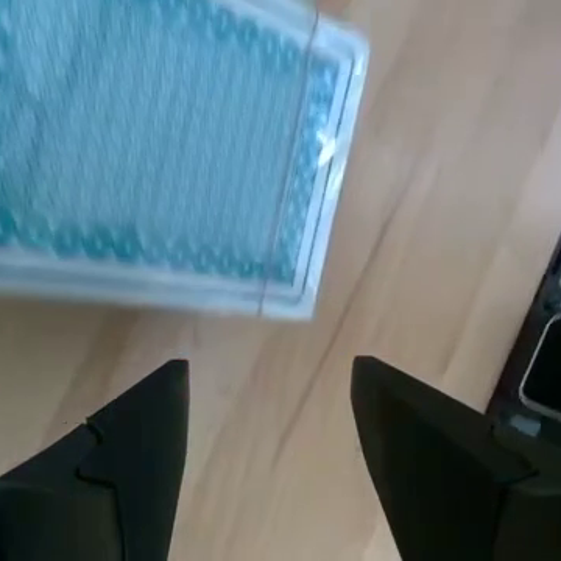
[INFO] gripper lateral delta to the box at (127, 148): Left: 2.6 cm.
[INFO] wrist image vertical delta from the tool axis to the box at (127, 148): Up: 4.8 cm.
